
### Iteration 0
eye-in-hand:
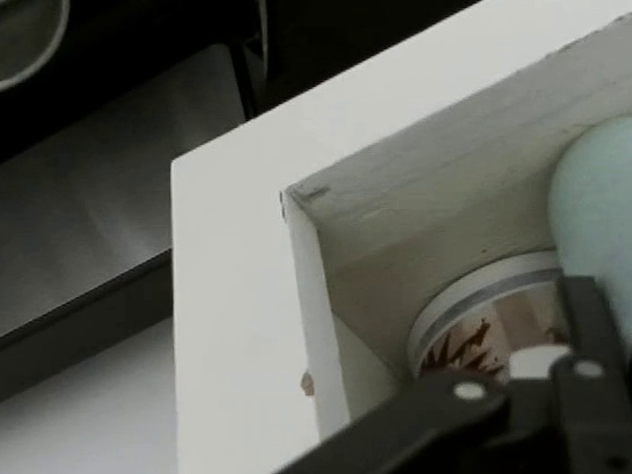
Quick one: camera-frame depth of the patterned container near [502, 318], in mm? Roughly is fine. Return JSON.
{"result_mm": 271}

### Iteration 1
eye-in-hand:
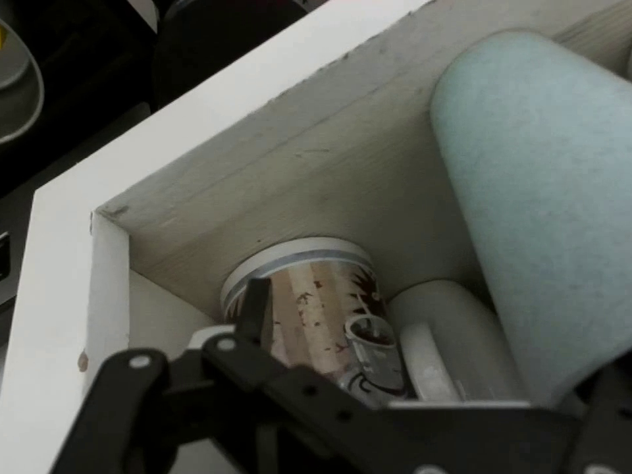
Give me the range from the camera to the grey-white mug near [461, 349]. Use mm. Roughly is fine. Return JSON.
{"result_mm": 261}
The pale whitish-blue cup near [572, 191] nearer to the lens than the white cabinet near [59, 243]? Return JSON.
{"result": true}
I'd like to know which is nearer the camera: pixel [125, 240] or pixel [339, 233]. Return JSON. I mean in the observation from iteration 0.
{"result": "pixel [339, 233]"}

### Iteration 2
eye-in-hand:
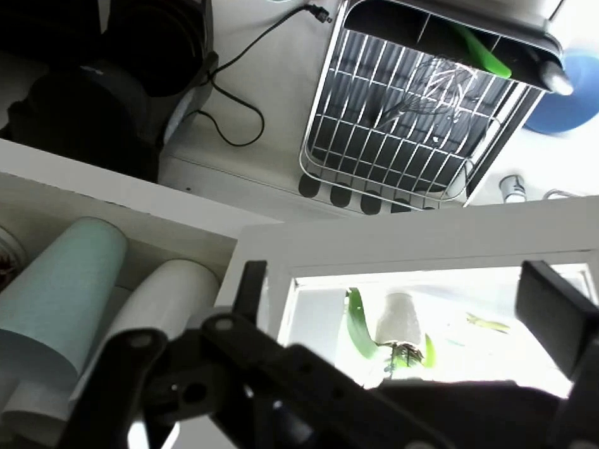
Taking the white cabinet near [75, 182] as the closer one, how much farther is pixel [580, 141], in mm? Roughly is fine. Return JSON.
{"result_mm": 576}
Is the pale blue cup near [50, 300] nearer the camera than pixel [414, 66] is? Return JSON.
{"result": true}
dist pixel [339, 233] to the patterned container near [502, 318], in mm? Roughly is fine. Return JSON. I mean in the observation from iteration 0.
{"result_mm": 60}
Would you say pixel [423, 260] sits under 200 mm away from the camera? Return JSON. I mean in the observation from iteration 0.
{"result": false}
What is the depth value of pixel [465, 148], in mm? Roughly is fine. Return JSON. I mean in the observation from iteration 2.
{"result_mm": 862}
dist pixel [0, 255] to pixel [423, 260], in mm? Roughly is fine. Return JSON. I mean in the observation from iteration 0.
{"result_mm": 487}
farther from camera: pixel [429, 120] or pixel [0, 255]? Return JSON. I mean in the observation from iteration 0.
{"result": "pixel [0, 255]"}
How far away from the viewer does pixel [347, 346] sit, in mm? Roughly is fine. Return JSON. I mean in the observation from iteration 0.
{"result_mm": 284}
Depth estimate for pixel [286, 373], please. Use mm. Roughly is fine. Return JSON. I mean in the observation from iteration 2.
{"result_mm": 90}
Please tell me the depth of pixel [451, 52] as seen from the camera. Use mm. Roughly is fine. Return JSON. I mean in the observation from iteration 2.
{"result_mm": 643}
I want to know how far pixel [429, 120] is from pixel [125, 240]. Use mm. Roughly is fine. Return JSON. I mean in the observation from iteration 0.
{"result_mm": 423}
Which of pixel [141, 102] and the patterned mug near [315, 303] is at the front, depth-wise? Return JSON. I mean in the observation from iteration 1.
{"result": "patterned mug near [315, 303]"}
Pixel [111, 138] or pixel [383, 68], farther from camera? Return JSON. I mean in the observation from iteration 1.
{"result": "pixel [111, 138]"}
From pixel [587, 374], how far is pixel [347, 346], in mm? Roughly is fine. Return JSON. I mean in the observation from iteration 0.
{"result_mm": 166}
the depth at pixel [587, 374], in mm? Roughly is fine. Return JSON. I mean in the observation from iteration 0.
{"result_mm": 122}
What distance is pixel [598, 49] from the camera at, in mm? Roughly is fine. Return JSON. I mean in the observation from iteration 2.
{"result_mm": 891}
